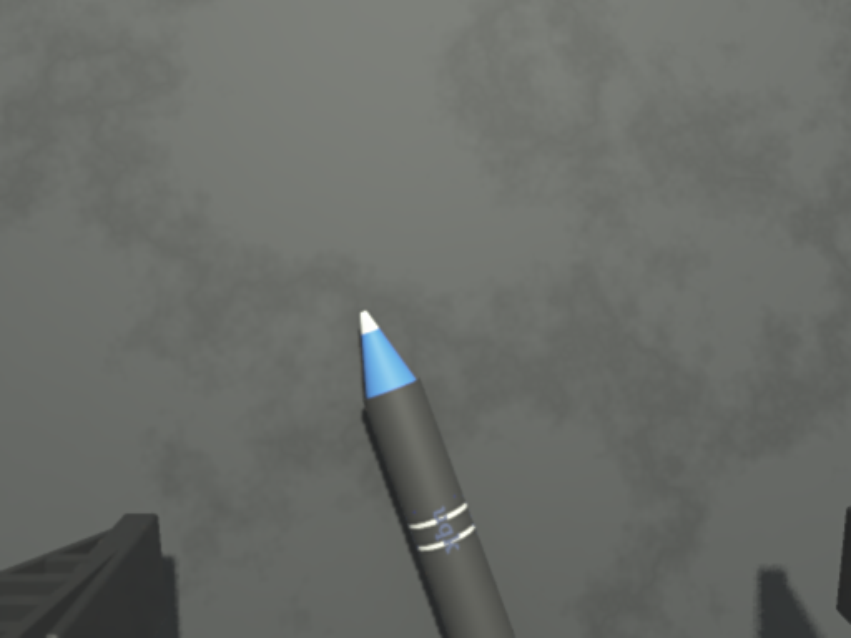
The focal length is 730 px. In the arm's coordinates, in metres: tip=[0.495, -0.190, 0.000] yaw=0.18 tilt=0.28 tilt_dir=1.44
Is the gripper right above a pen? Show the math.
Pen: at (429, 494)
Going straight down, the gripper lands at: (479, 532)
Error right in the image ≈ -0.010 m
Error up in the image ≈ 0.009 m
Image right, in the arm's axes = (cos(yaw), sin(yaw)) = (cos(0.18), sin(0.18)) = (0.984, 0.179)
Image up, in the arm's axes = (-sin(yaw), cos(yaw)) = (-0.179, 0.984)
Move = error right * image right + error up * image up = -0.010 * (0.984, 0.179) + 0.009 * (-0.179, 0.984) = (-0.011, 0.007) m
Goal = tip + move = (0.495, -0.190) + (-0.011, 0.007) = (0.484, -0.183) m
Distance to move = sqrt((-0.011)^2 + 0.007^2) = 0.013 m
Lined up (within 0.02 m)? 0.013 < 0.02, so yes
